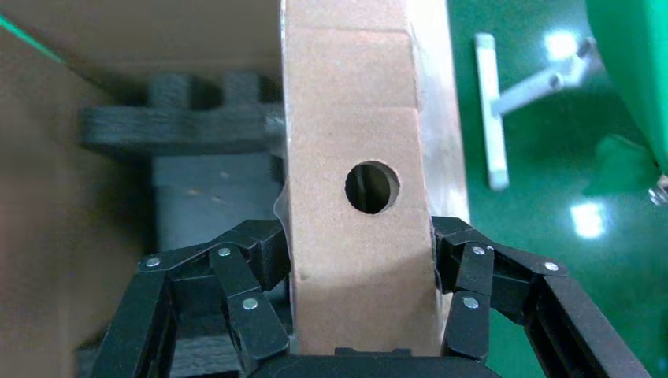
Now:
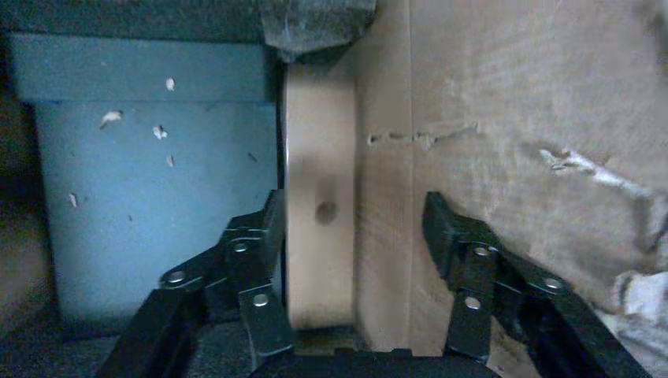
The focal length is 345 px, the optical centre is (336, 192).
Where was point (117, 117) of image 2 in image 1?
[196, 192]
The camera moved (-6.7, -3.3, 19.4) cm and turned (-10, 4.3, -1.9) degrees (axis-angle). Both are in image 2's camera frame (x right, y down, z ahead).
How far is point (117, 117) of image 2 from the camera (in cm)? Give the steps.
In image 1: (196, 192)
Lens distortion: small
Without the rotation = (196, 192) rotated by (10, -4.3, 1.9) degrees = (163, 125)
Disparity in x = 163 - 117 = 46 px
Pixels from centre = 163 - 336 = -173 px
Depth = (focal length * move right - pixels from centre * move ahead) / disparity = (345 * (-6.7) - (-173) * 19.4) / 46 = (-2311.5 - (-3356.2)) / 46 = 1044.7 / 46 = 22.7 cm
